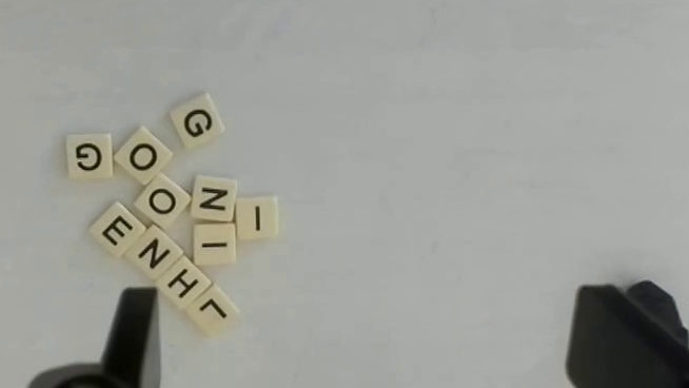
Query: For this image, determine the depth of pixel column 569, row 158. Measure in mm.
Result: About 376 mm
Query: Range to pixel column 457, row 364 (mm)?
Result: About 384 mm
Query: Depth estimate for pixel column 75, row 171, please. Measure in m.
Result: About 0.313 m
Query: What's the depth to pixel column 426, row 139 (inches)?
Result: About 14.0 in
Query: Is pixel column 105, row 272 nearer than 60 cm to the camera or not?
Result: Yes
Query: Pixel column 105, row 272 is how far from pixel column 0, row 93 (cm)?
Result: About 8.9 cm
